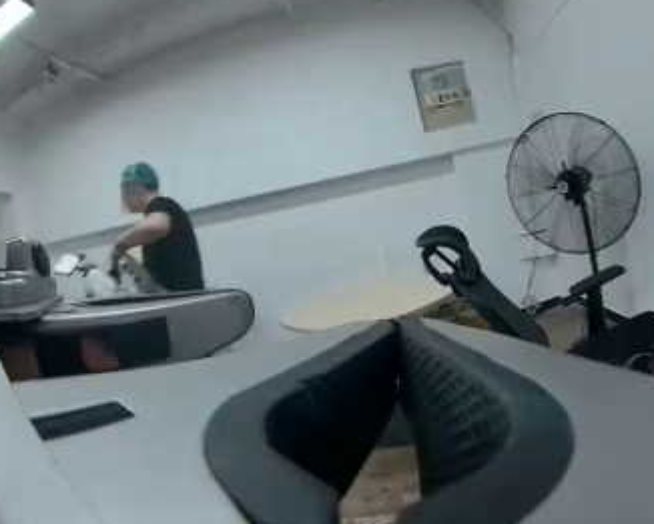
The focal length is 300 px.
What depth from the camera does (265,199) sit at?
2674mm

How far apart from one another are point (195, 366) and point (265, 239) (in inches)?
107.38

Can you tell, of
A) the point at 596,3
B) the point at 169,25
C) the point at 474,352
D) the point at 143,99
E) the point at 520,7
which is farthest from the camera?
the point at 143,99

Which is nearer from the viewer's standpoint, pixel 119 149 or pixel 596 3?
pixel 596 3

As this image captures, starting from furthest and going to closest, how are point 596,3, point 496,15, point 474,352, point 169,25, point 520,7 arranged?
point 169,25 → point 496,15 → point 520,7 → point 596,3 → point 474,352

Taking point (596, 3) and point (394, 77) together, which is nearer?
point (596, 3)

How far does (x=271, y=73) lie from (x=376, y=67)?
0.94 metres

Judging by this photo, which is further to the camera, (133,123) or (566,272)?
(133,123)

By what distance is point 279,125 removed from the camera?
2.47m

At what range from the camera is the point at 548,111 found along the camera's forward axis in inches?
66.01

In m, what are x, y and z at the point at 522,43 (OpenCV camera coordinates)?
(1.527, -1.680, 1.673)

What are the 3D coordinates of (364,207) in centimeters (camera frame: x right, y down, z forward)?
(30.1, -44.1, 252.1)

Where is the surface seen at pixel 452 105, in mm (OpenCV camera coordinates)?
(1013, -1260, 2134)

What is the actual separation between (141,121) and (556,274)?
418.4 centimetres

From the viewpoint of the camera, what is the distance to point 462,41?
1.99 metres

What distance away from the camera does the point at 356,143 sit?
236.8 centimetres

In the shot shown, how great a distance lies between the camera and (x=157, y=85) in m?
2.65

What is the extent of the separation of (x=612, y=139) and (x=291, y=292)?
2611mm

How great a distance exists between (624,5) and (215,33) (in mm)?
3289

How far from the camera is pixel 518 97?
6.529ft

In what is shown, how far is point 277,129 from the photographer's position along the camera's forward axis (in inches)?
97.50

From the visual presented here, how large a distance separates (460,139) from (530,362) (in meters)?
2.55

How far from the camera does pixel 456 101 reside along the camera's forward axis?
2.12 m
